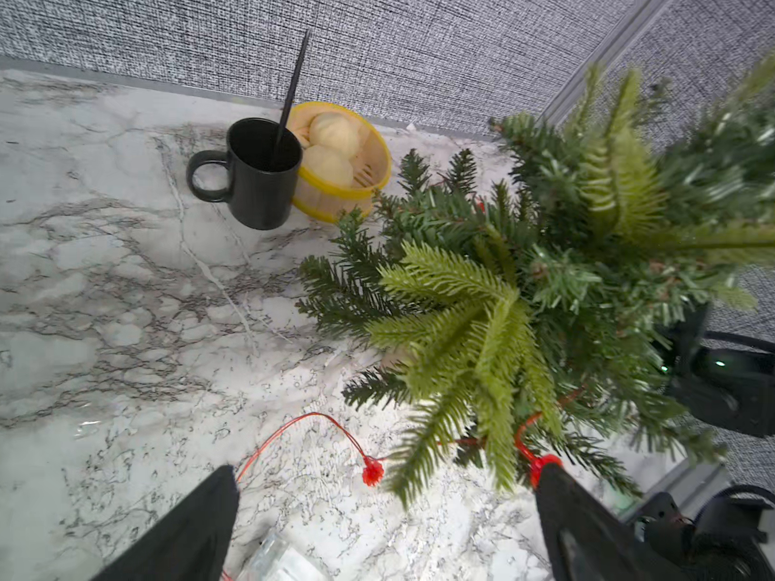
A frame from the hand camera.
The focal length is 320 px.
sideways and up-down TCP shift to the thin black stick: left: 9.4 cm and up: 12.4 cm
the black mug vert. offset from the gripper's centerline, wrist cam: up: 3.2 cm
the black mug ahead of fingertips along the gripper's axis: 30.4 cm
